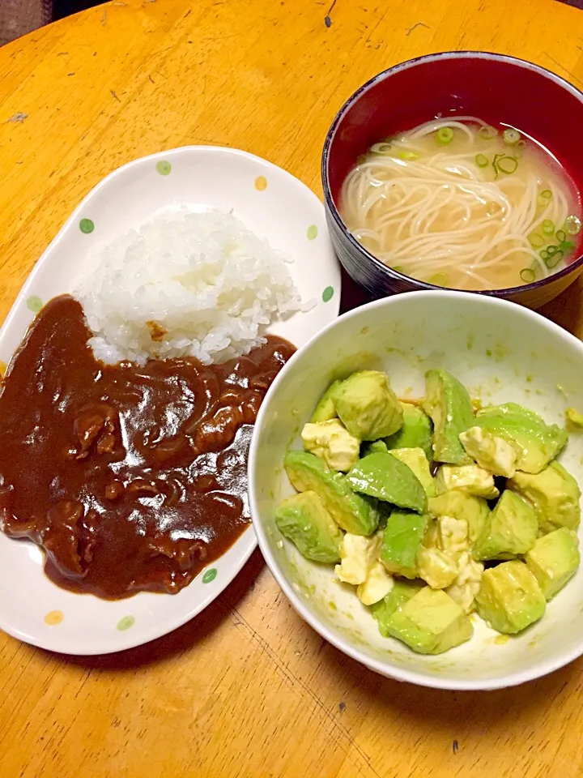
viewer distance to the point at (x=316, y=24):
19.8 inches
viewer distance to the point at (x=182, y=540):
16.6 inches
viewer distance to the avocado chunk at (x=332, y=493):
14.7 inches
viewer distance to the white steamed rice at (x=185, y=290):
18.5 inches
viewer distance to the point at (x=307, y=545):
14.6 inches
